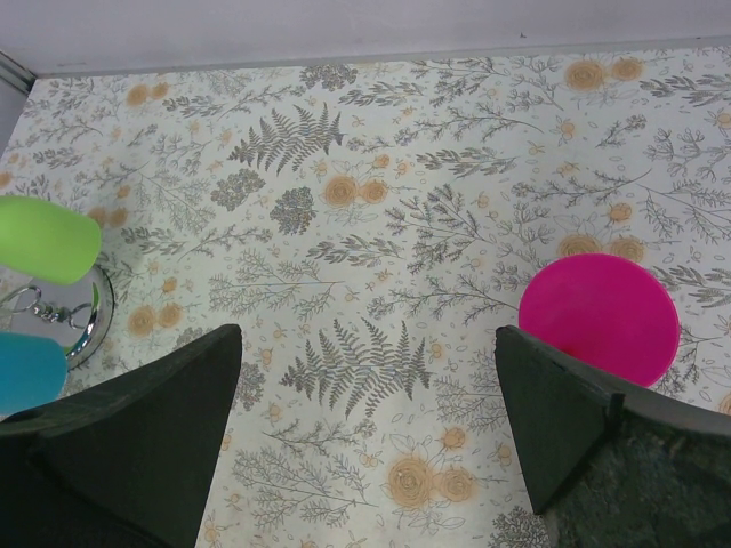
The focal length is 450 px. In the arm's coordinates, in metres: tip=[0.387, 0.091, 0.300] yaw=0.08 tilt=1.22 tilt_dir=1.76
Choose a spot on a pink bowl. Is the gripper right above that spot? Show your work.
Pink bowl: at (597, 307)
Spot straight below the gripper: (458, 396)
Error right in the picture ~ 0.098 m
Error up in the picture ~ 0.036 m
Picture right, in the arm's axes = (cos(yaw), sin(yaw)) = (cos(0.08), sin(0.08)) = (0.997, 0.080)
Picture up, in the arm's axes = (-sin(yaw), cos(yaw)) = (-0.080, 0.997)
Move = error right * picture right + error up * picture up = 0.098 * (0.997, 0.080) + 0.036 * (-0.080, 0.997) = (0.095, 0.044) m
Goal = tip + move = (0.387, 0.091) + (0.095, 0.044) = (0.482, 0.135) m
Length of the move = sqrt(0.095**2 + 0.044**2) = 0.105 m
Lined up (within 0.02 m)? 0.105 >= 0.02, so no
